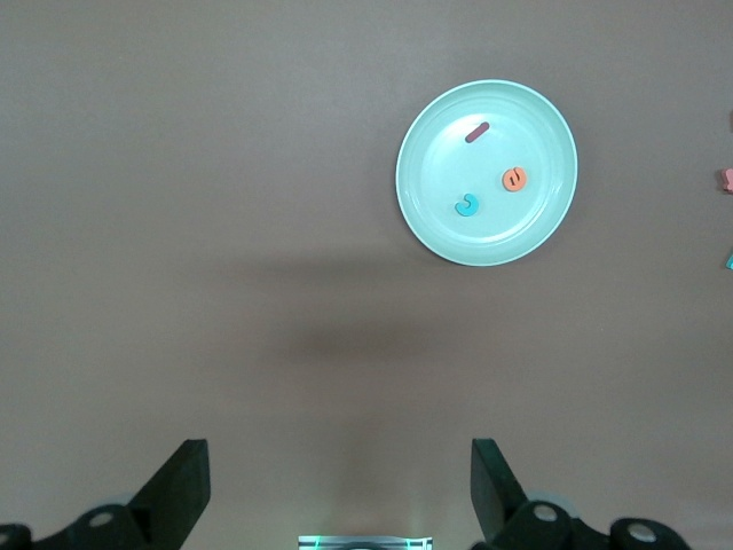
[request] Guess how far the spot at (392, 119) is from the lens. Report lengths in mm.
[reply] 486mm
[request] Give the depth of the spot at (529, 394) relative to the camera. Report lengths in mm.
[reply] 574mm
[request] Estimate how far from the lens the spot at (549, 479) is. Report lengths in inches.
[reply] 24.0in
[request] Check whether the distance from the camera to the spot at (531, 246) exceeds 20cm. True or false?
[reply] True
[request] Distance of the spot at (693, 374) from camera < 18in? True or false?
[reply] False
